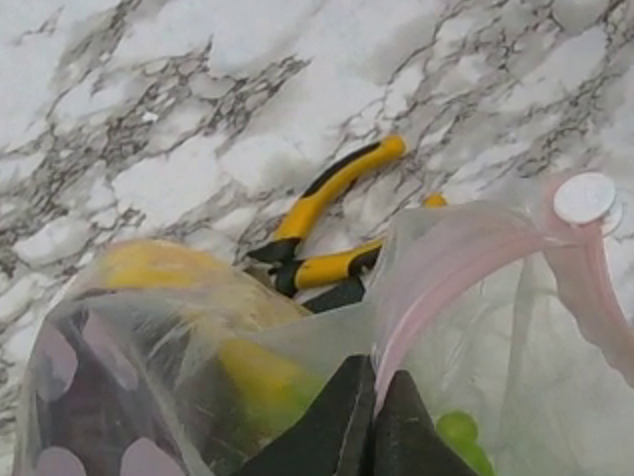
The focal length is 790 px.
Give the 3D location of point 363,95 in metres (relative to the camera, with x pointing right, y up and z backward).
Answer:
(0.026, 0.077, -0.431)

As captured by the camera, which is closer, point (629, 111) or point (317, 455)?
point (317, 455)

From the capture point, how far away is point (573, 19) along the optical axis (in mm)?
430

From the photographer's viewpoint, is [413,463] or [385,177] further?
[385,177]

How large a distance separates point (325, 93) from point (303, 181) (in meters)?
0.052

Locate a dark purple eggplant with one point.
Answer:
(85, 403)

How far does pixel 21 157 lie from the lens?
1.460 feet

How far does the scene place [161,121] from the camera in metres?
0.441

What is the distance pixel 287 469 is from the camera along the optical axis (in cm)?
9.0

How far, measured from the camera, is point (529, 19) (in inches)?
17.05

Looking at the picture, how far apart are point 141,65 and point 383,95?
0.136 meters

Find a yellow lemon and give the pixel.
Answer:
(245, 371)

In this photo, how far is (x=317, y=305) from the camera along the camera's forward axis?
0.387 m

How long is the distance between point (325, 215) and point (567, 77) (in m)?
0.152

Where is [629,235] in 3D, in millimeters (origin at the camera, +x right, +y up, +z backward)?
(160, 2, -386)

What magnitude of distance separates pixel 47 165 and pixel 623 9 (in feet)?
1.072

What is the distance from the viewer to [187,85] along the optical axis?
447 mm

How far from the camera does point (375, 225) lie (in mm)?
406
